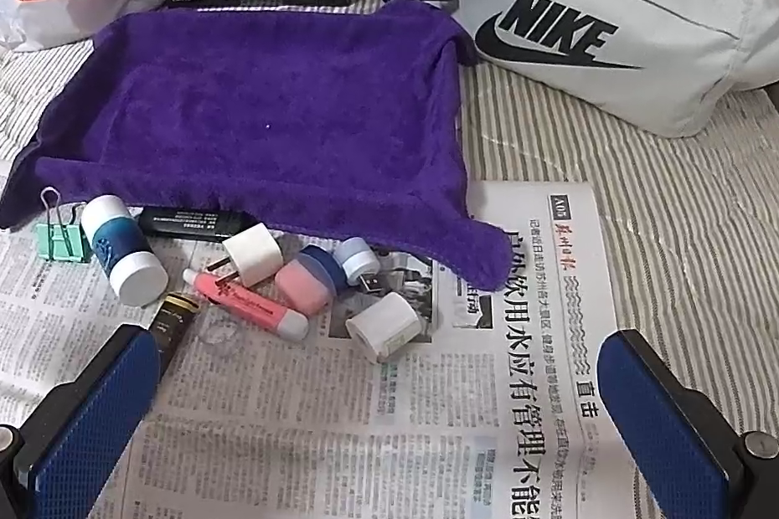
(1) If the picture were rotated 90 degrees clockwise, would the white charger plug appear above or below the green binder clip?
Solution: Below.
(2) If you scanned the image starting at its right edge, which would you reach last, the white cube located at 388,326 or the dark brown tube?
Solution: The dark brown tube.
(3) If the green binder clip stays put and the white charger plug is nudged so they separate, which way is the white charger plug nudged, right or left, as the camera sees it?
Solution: Right.
